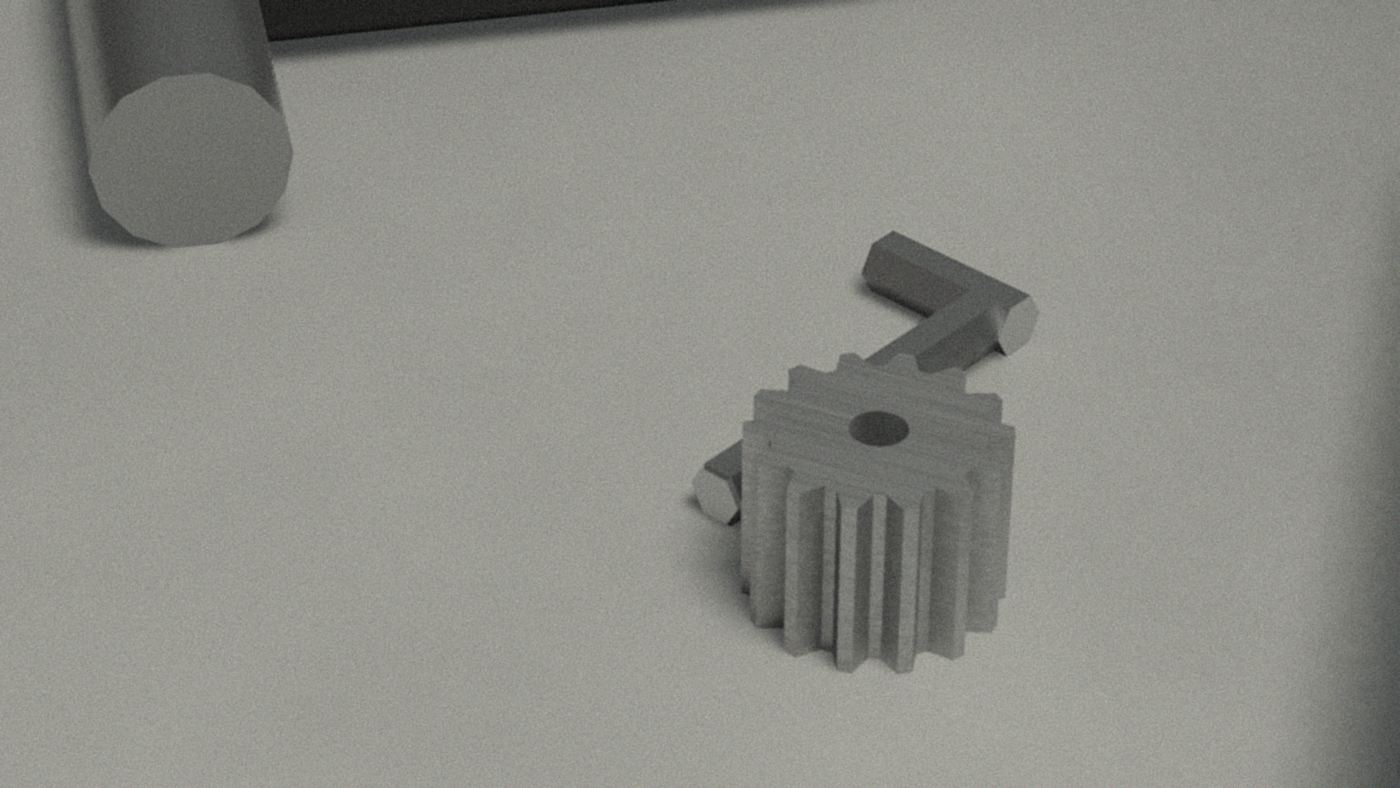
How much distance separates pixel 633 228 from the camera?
1.584 feet

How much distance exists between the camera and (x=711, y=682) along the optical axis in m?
0.405

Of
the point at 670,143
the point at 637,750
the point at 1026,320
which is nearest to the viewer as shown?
the point at 637,750

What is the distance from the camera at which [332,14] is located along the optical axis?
51.3cm

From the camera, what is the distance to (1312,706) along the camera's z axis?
1.316 feet

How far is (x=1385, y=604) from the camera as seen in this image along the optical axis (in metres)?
0.416

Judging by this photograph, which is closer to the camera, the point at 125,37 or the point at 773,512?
the point at 773,512

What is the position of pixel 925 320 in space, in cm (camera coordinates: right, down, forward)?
(2.9, -0.9, 45.1)

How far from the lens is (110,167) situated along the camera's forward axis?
47.0 cm

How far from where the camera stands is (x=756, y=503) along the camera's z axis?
0.402 metres

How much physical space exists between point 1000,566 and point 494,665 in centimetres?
5.9

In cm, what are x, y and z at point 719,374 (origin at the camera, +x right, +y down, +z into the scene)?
(0.2, -0.2, 45.5)

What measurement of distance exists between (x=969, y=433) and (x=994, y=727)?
0.033 m

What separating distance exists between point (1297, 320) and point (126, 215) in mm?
155

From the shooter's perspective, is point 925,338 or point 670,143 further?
point 670,143

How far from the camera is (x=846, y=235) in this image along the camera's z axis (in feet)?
1.580

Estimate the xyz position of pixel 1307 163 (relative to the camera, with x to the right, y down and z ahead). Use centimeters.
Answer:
(8.5, -3.2, 49.7)

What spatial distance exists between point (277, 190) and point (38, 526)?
6.9 centimetres

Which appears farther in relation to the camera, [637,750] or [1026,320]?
[1026,320]

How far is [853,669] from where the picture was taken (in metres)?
0.406

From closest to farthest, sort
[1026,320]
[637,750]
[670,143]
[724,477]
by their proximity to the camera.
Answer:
[637,750] → [724,477] → [1026,320] → [670,143]

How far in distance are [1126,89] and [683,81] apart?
64 mm

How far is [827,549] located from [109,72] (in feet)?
0.431
